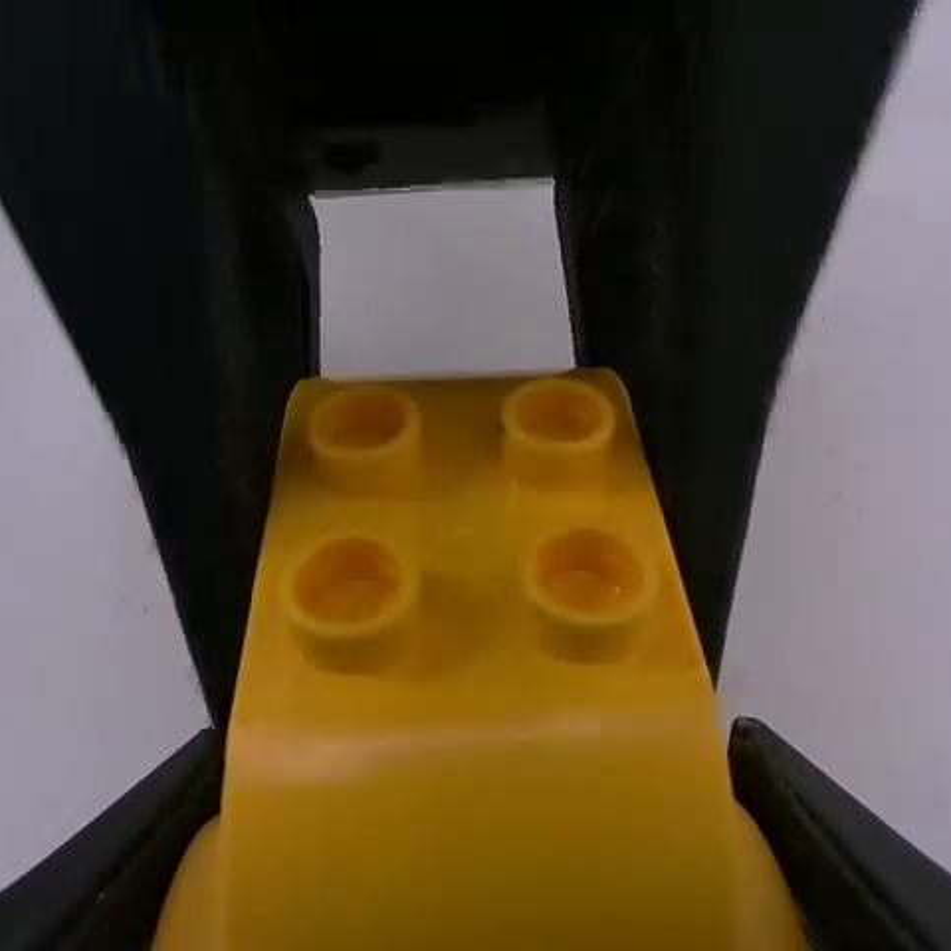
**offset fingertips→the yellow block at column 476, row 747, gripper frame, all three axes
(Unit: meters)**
Looks like 0.000 m left, 0.035 m up and 0.032 m back.

